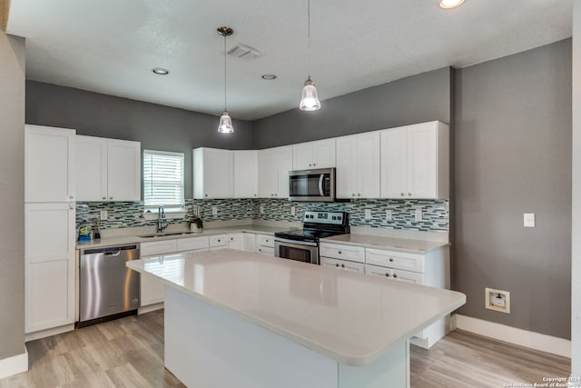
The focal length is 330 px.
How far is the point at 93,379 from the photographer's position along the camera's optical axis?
2.53m

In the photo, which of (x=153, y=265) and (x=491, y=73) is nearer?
(x=153, y=265)

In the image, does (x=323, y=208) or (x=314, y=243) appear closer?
(x=314, y=243)

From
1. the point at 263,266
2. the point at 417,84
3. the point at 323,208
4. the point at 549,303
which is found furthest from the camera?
the point at 323,208

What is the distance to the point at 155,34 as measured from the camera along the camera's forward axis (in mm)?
2631

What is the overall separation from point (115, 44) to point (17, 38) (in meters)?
0.75

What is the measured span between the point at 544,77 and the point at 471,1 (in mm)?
1260

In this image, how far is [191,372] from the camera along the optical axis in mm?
2340

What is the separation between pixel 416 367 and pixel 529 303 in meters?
1.26

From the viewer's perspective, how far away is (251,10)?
7.55 feet

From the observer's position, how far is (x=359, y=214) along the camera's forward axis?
4.07 metres

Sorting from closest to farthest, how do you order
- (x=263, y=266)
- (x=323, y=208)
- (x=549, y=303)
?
(x=263, y=266) → (x=549, y=303) → (x=323, y=208)

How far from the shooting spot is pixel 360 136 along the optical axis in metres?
3.71

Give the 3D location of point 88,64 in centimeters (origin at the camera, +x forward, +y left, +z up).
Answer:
(322, 199, 127)

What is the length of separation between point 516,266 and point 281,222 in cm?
310

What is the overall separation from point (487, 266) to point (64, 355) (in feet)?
13.2

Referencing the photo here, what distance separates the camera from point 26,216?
3059 millimetres

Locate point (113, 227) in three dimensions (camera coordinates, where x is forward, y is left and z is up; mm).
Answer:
(4141, 2251, -426)

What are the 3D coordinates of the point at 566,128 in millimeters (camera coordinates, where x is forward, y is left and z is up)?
(2773, -2349, 555)

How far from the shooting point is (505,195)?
10.2 ft

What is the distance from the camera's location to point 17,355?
8.73ft

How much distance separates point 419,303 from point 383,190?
7.01 ft

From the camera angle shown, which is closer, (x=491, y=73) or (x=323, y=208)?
(x=491, y=73)
